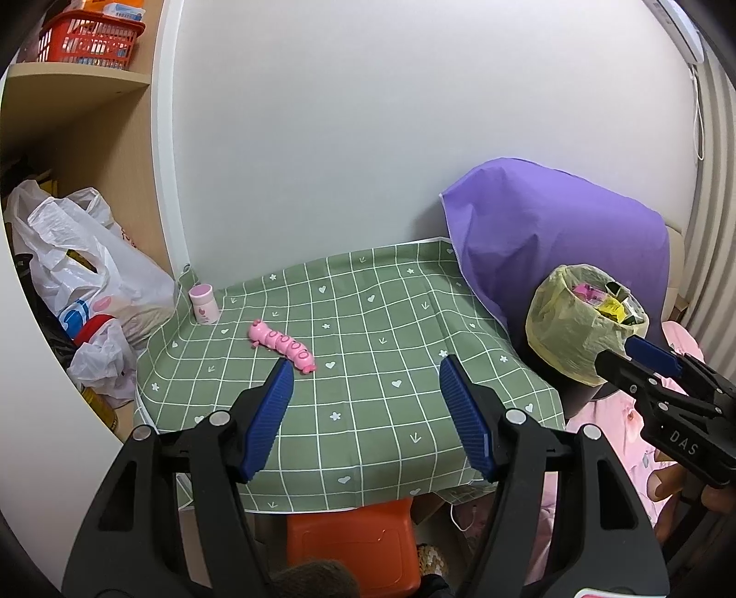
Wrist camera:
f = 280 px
Q: please estimate depth for the small pink-capped bottle at (x=204, y=305)
I need it in cm. Round it.
A: 48
Q: Say how far the orange stool at (x=349, y=534) is from the pink caterpillar toy at (x=282, y=345). I need it in cm. Round it.
A: 58
Q: The small pink-capped bottle at (x=204, y=305) from the surface at (x=212, y=256), distance (cm)? Round it.
A: 12
Q: Which one is more distant from the lens: the pink caterpillar toy at (x=282, y=345) or the orange stool at (x=349, y=534)?
A: orange stool
